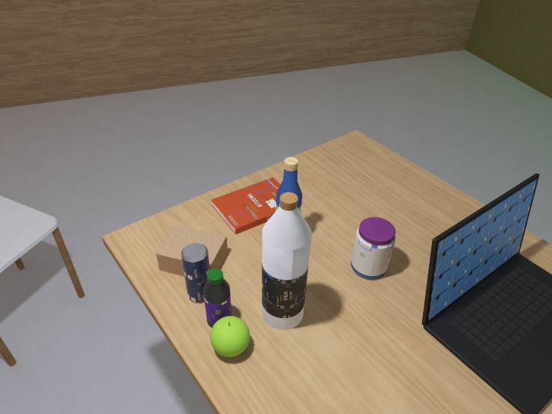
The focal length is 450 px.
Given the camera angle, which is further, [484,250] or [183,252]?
[484,250]

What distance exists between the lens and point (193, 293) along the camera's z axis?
93.3cm

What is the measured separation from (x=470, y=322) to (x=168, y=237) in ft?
2.220

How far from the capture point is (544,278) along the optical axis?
101.6 cm

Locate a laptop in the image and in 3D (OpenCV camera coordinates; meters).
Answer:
(494,300), at (0.472, 0.202, 0.963)

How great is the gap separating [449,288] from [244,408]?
46.7 cm

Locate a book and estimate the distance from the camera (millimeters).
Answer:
[248, 205], 1174 millimeters

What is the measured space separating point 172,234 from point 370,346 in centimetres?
50.0

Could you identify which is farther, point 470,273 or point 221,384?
point 470,273

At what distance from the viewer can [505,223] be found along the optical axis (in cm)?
95.3

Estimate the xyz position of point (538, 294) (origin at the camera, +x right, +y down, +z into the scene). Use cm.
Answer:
(57.6, 19.3, 97.8)

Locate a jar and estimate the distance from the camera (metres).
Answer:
(372, 248), 0.948 metres

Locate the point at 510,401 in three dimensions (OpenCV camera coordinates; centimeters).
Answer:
(42.0, 34.8, 79.6)

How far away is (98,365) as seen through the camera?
5.887ft

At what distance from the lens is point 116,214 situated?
2.488m

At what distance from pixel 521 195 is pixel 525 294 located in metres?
0.220

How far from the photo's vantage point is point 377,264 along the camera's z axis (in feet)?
3.213

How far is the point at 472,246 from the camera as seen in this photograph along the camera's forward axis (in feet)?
2.952

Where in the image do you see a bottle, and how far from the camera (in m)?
(285, 265), 0.783 m

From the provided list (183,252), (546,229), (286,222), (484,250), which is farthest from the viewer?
(546,229)

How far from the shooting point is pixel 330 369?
844 mm
